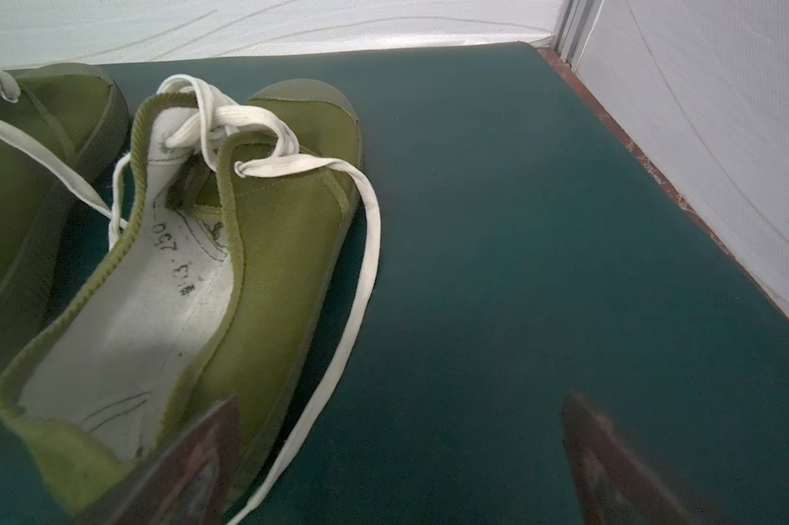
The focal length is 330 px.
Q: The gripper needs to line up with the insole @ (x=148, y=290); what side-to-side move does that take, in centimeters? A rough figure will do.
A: left by 11
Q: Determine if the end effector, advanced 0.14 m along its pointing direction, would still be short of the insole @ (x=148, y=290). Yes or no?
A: No
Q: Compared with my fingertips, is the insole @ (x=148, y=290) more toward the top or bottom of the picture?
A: Top
